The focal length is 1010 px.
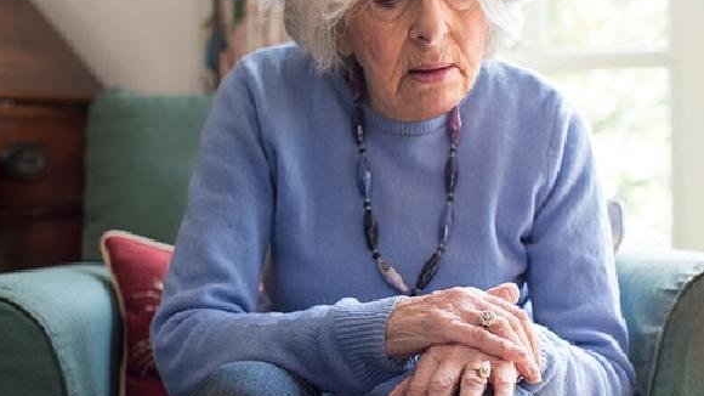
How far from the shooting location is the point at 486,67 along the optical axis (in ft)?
4.98

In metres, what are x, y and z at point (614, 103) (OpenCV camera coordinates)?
(0.62, -0.22, 2.38)

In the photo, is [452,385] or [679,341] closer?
[452,385]

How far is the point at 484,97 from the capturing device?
1485 mm

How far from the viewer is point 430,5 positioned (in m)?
1.32

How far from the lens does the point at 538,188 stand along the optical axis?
4.62 ft

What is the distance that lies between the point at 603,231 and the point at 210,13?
4.44 feet

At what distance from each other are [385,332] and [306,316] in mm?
110

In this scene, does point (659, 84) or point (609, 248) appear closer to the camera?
point (609, 248)

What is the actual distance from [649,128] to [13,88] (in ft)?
4.67

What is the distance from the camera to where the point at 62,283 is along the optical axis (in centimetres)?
152

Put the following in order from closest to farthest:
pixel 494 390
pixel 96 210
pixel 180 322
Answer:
pixel 494 390, pixel 180 322, pixel 96 210

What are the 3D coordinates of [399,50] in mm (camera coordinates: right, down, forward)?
(65, -198, 1362)

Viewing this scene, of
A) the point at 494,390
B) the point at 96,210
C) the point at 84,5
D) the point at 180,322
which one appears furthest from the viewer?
the point at 84,5

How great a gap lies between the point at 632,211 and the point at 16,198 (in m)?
1.40

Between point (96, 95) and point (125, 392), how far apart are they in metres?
0.97

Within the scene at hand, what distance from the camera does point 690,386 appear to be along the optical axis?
1.27 meters

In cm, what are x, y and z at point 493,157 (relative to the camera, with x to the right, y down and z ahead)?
(20, -6, 143)

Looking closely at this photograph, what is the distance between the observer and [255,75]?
148 centimetres

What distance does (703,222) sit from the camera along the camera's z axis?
2.21m

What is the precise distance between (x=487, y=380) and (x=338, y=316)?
7.3 inches

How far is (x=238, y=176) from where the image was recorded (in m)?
1.38

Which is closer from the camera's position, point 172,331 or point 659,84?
point 172,331
